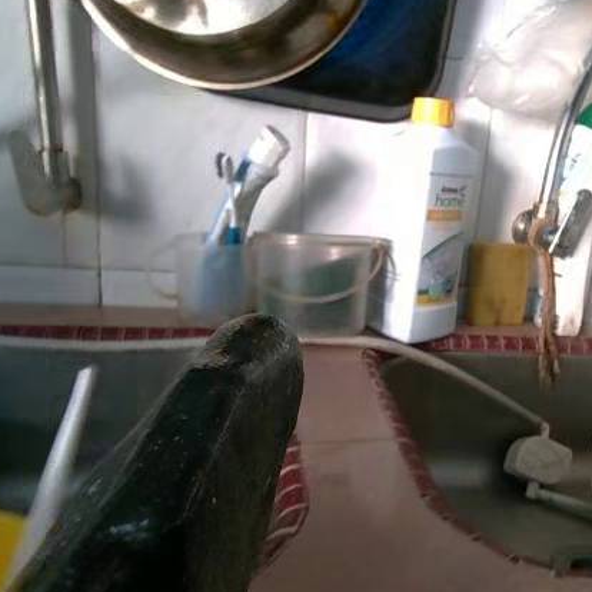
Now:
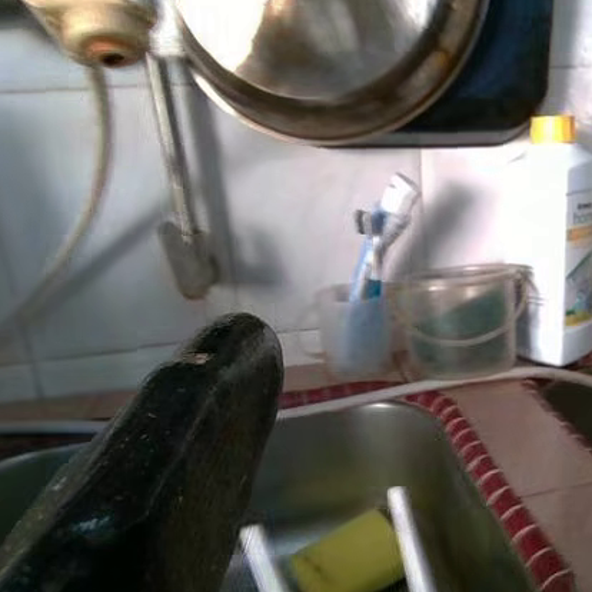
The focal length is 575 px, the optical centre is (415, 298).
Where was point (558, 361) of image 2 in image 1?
[406, 337]
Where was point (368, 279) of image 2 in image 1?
[226, 226]
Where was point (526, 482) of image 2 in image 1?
[313, 431]
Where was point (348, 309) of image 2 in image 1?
[202, 253]
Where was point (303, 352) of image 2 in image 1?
[157, 292]
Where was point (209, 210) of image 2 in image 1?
[79, 133]
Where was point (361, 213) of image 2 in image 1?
[220, 156]
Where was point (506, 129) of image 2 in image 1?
[393, 106]
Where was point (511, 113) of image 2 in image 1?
[397, 90]
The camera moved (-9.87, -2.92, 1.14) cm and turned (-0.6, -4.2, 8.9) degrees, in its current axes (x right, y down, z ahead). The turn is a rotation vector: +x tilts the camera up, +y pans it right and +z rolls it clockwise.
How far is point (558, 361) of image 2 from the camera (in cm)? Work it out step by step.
Match in image 1: (406, 337)
Lens distortion: small
Corrected for the turn = (406, 337) rotated by (0.6, 4.2, -8.9) degrees = (454, 329)
Shift in x = 454 − 558 = -104 px
Pixels from centre = 454 − 415 = 39 px
Depth = (focal length × move right − pixels from centre × move ahead) / shift = (575 × (-9.87) − 39 × 1.14) / (-104) = (-5675.25 − 44.46) / (-104) = -5719.71 / (-104) = 55.0 cm
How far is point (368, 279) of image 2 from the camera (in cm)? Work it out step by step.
Match in image 1: (226, 226)
Lens distortion: small
Corrected for the turn = (226, 226) rotated by (0.6, 4.2, -8.9) degrees = (262, 248)
Shift in x = 262 − 368 = -106 px
Pixels from centre = 262 − 415 = -153 px
Depth = (focal length × move right − pixels from centre × move ahead) / shift = (575 × (-9.87) − (-153) × 1.14) / (-106) = (-5675.25 − (-174.42)) / (-106) = -5500.83 / (-106) = 51.9 cm
